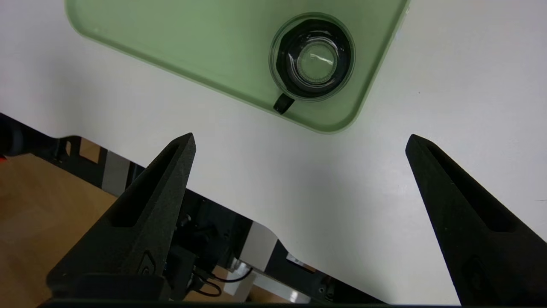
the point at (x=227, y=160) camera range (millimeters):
349
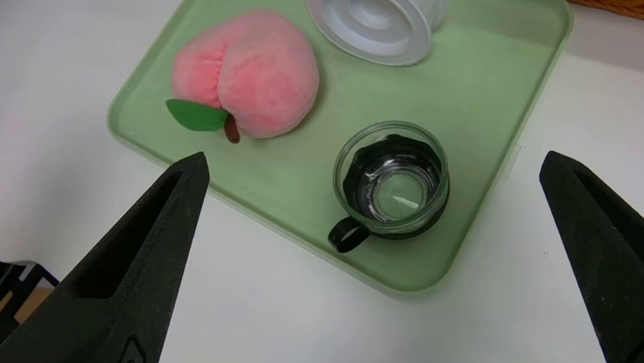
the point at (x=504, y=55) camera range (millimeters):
343
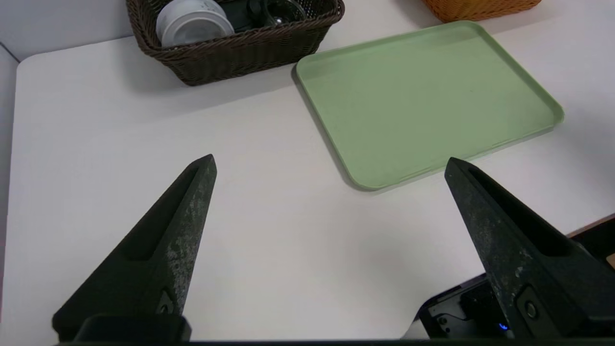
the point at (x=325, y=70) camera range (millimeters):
524
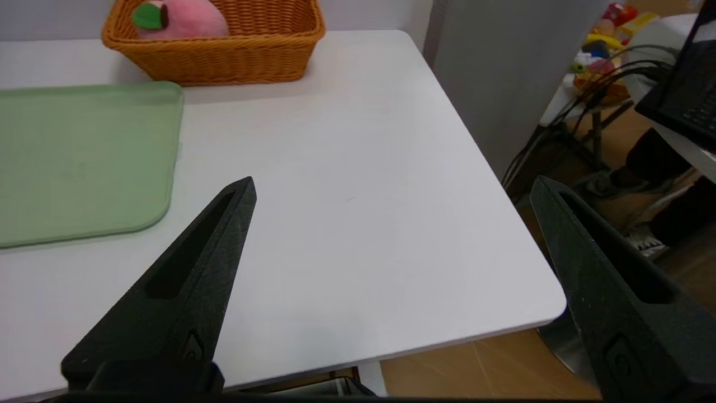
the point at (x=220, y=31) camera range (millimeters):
498
